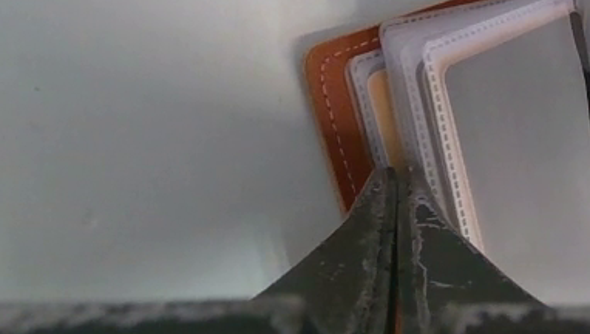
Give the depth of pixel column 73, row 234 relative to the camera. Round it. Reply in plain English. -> Looks like 13 cm.
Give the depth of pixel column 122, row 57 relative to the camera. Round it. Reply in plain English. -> Looks like 13 cm.
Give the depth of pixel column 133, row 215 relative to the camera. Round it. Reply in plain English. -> Looks like 13 cm.
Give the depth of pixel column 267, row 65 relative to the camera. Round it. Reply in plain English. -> Looks like 14 cm.
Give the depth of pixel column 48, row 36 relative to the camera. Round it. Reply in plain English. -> Looks like 12 cm.
